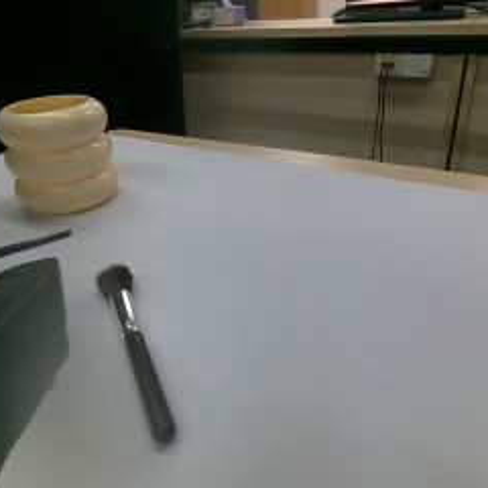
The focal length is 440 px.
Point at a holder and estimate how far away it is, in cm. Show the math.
Position in the image: (53, 153)
Opposite edges: (6, 163), (110, 146)
Size in the image = √((110 - 6)² + (163 - 146)²) = 105 px
Physical size ≈ 9.7 cm
Distance = focal length × physical size / size in the image = 440 × 9.7 / 105 = 40.6 cm
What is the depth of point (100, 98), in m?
1.216
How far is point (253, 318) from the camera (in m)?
0.280
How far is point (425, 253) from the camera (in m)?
0.333
